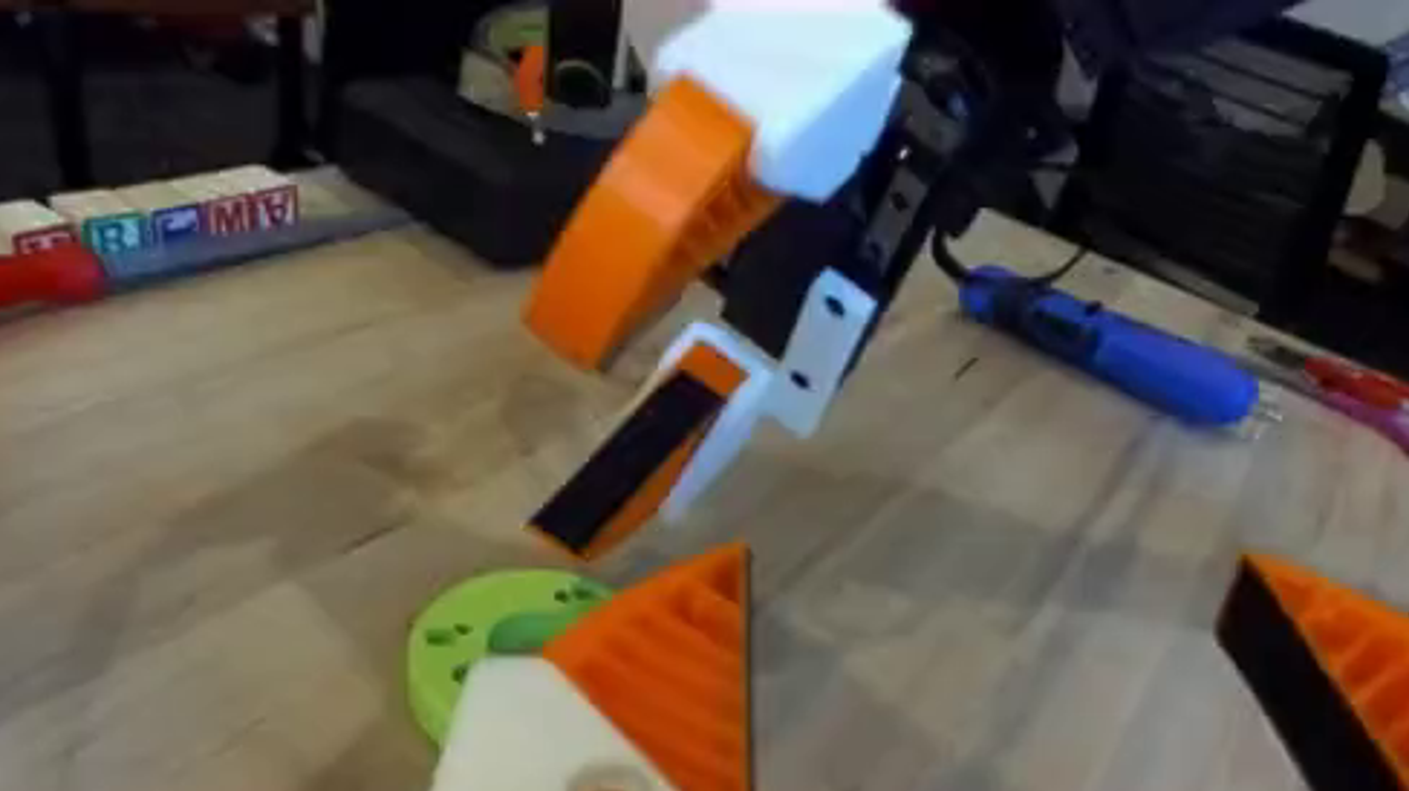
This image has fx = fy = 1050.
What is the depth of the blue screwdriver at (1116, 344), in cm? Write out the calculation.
Physical size ≈ 20.8 cm
Edge pixels: (967, 272), (1252, 411)
Apparent size = sqrt((1252 - 967)^2 + (411 - 272)^2) = 317 px
Distance from the camera = focal length * physical size / apparent size = 1050 * 20.8 / 317 = 68.9 cm
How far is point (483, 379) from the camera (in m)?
0.53
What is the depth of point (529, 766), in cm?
11.2
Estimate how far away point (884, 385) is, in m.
0.63
